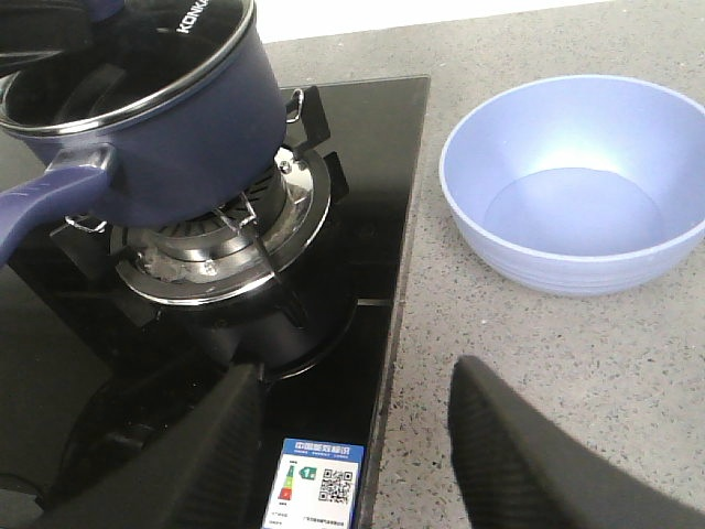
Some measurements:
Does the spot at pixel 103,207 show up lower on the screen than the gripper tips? No.
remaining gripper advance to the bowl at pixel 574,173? Roughly 264mm ahead of the tips.
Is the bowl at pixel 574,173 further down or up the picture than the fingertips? In the picture, the bowl at pixel 574,173 appears further up.
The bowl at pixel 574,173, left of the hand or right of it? It's right for the bowl at pixel 574,173.
